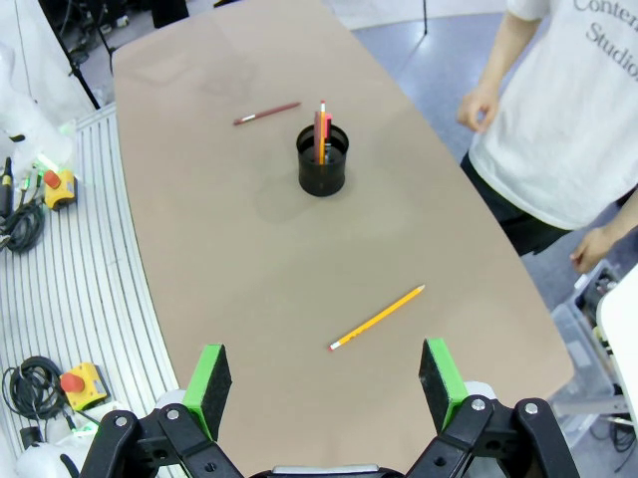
Q1. Tell me the distance from the viewpoint to point 447,45.
A1. ~86.1 inches.

Q2. Which has the larger depth value, point 585,332 or point 48,327?
A2. Point 585,332.

Q3. Out of point 515,396 and point 69,211, which one is the farther away?
A3. Point 69,211.

Q4. distance camera point 395,167
A4. ~25.5 inches.

Q5. Give me the range from the camera to point 350,80.
A5. ~28.9 inches.

